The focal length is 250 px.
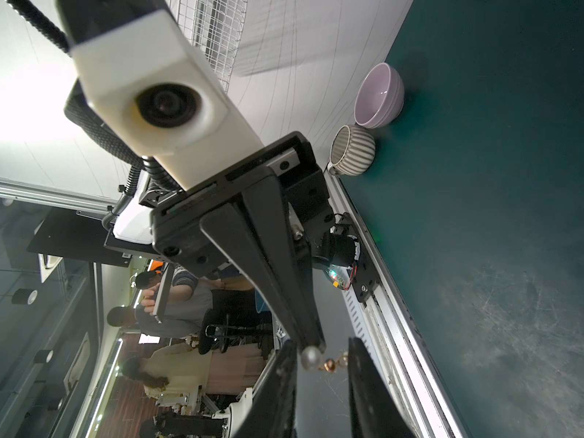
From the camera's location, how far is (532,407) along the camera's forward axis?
0.216 m

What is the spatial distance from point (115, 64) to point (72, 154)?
73.9cm

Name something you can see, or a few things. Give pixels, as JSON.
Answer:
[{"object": "bead", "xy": [310, 356]}]

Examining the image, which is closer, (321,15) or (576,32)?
(576,32)

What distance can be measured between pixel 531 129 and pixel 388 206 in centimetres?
22.6

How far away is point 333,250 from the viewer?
470 mm

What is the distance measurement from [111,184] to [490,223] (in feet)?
2.823

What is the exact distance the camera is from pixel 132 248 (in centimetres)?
39.7

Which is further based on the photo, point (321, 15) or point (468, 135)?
point (321, 15)

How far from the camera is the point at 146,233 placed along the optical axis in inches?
15.20

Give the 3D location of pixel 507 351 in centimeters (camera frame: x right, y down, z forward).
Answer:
(22.8, 13.1, 24.1)

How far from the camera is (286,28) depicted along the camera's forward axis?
1.633 feet

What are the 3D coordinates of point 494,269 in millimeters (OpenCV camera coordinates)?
(236, 55, 266)

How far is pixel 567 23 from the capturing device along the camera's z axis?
240 millimetres

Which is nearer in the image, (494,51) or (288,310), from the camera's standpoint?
(288,310)

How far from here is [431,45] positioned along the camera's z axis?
427 millimetres

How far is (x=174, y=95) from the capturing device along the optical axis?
90mm

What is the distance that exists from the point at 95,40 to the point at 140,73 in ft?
0.050
